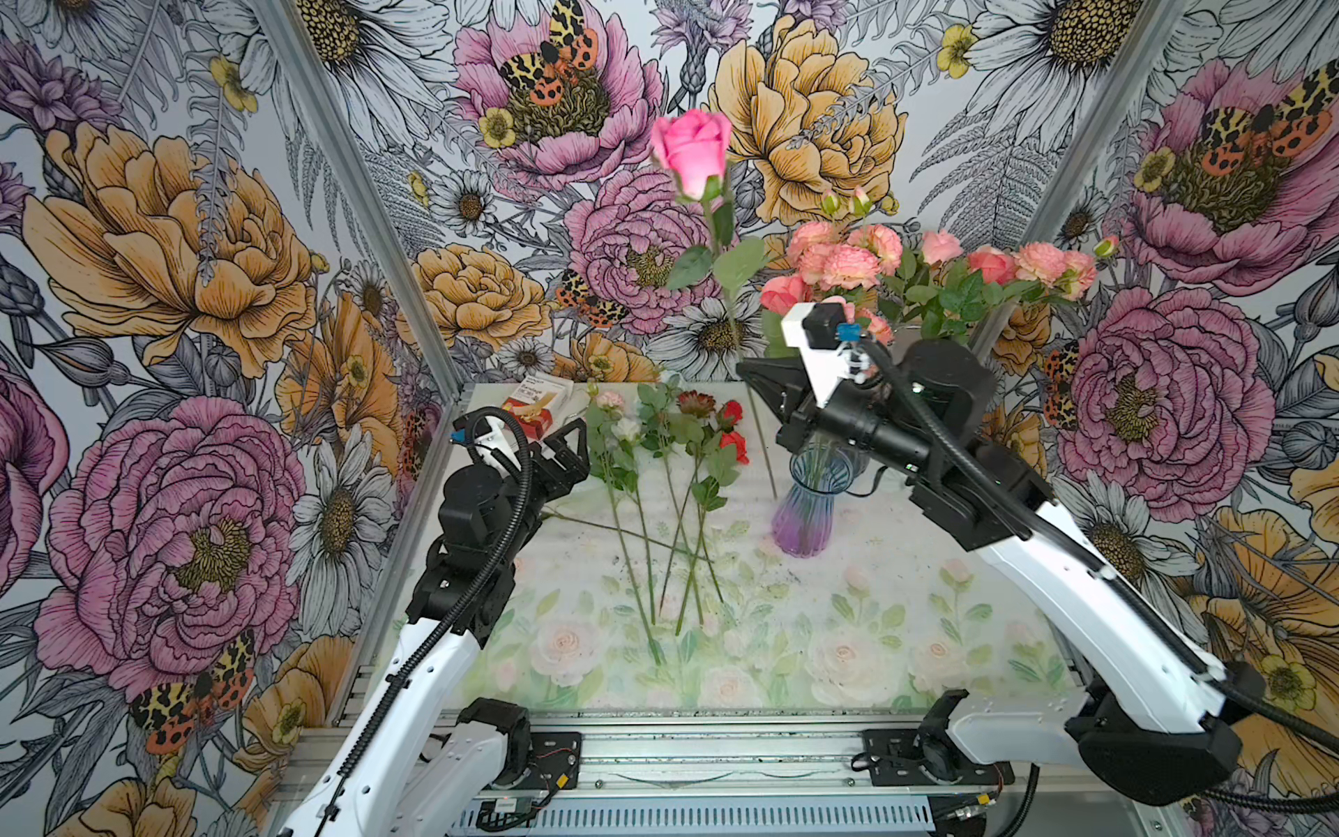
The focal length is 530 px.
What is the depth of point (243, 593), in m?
0.679
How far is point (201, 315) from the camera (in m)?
0.620
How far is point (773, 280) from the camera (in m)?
0.767
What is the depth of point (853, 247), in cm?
69.5
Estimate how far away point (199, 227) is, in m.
0.615
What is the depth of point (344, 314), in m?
0.881
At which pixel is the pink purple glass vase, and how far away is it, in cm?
(803, 522), 87.0 cm
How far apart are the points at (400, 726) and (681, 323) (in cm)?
88.8
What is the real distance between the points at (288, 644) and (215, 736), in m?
0.133
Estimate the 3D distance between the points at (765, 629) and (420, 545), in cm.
64.3
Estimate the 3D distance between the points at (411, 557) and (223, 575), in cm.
34.1
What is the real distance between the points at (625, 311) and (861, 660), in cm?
79.5
